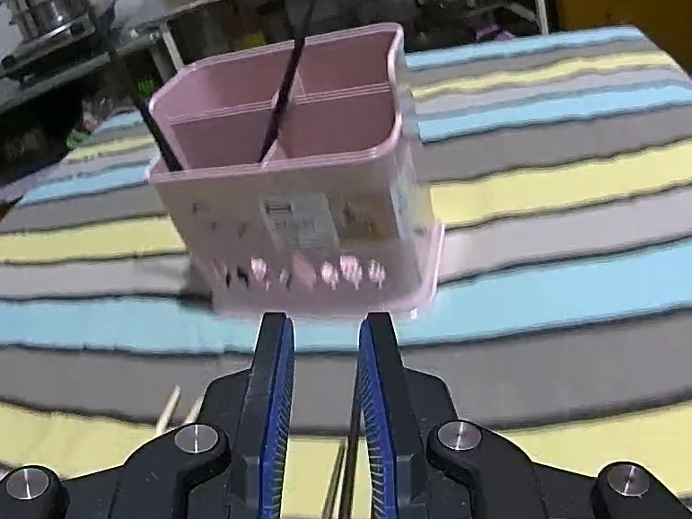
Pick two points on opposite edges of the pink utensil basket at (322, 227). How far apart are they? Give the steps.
Physical size ≈ 16.9 cm
Edge pixels: (263, 48), (319, 315)
Size in the image = √((319 - 263)² + (315 - 48)²) = 273 px
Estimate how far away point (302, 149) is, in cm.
31.3
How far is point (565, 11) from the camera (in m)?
1.523
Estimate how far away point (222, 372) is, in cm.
31.1
